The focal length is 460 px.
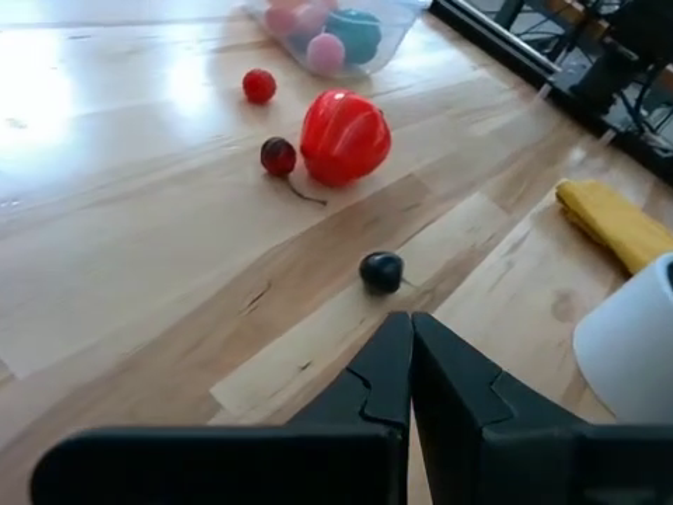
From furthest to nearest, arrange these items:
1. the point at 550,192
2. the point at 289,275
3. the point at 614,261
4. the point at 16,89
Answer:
1. the point at 550,192
2. the point at 614,261
3. the point at 16,89
4. the point at 289,275

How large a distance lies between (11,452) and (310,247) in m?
0.158

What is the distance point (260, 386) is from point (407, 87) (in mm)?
367

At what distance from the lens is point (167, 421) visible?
179mm

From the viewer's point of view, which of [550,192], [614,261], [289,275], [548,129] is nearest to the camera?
[289,275]

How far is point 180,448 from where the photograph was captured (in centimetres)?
3.6

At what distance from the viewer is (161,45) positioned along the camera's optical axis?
1.160 feet

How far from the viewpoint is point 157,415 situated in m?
0.179

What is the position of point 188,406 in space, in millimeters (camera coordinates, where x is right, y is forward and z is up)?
(-58, 185, -61)

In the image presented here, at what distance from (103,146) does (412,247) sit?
19.1 cm

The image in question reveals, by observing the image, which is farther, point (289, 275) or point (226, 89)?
point (226, 89)

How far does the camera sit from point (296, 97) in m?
0.373

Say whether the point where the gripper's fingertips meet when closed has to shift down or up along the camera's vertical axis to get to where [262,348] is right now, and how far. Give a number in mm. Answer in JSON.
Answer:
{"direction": "down", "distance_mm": 24}

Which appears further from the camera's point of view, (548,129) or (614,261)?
(548,129)

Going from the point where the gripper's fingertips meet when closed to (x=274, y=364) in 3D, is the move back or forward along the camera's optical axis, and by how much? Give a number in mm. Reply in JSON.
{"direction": "forward", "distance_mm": 101}

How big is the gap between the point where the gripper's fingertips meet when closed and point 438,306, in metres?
0.167

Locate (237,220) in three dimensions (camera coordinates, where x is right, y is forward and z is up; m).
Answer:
(-0.055, 0.260, 0.018)

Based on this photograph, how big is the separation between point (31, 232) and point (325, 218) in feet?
0.491

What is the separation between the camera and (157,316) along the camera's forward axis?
0.677 feet

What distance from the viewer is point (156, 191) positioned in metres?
0.254

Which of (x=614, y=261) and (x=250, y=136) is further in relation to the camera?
(x=614, y=261)

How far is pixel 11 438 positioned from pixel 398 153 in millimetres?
302

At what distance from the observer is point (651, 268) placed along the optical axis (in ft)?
0.826

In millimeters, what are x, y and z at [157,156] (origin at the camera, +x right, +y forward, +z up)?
(-103, 273, 56)

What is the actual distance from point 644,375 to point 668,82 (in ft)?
4.675

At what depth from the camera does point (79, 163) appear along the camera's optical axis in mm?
249

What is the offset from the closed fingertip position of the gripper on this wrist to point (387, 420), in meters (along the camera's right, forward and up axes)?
(-0.013, -0.050, -0.002)
